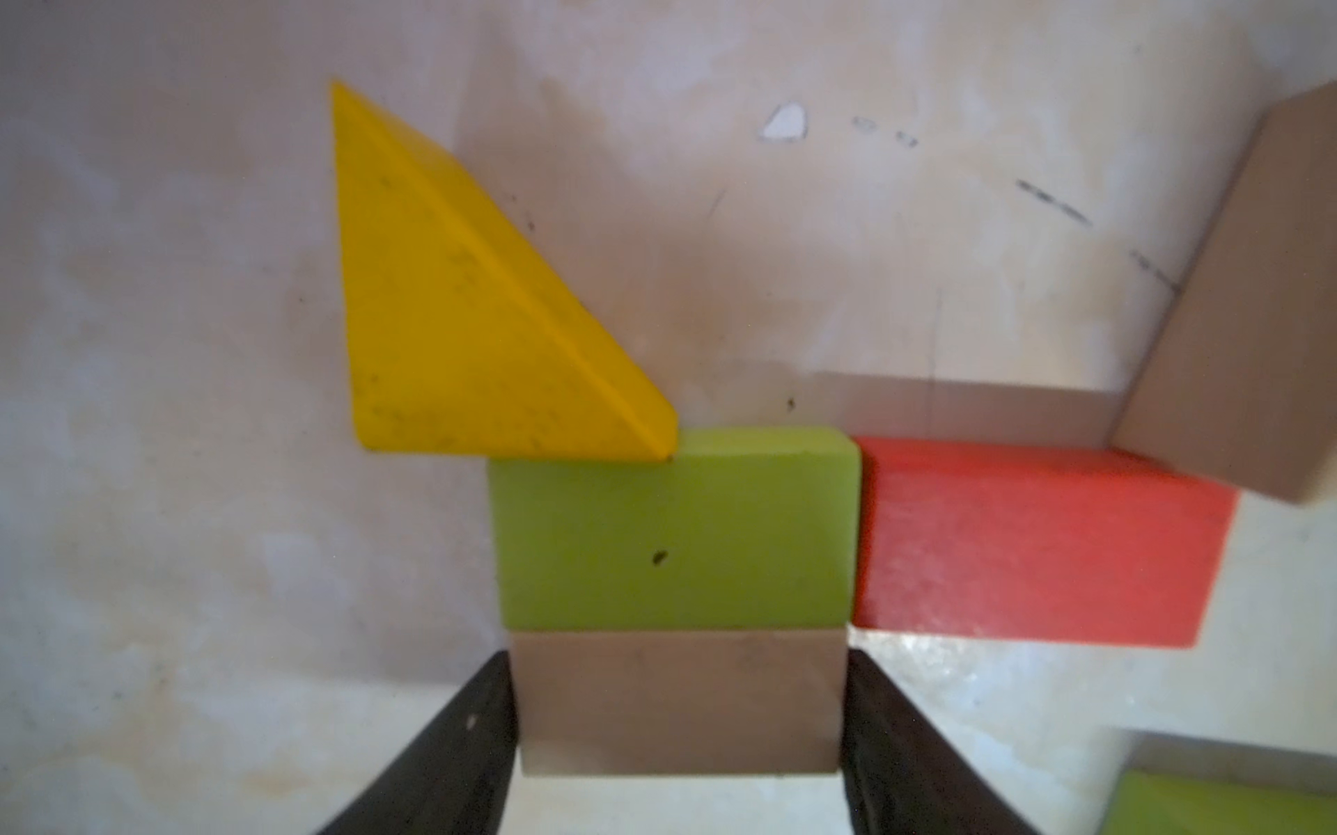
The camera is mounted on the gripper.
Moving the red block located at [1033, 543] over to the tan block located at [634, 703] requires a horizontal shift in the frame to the left.
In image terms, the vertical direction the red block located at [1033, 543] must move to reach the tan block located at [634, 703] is down.
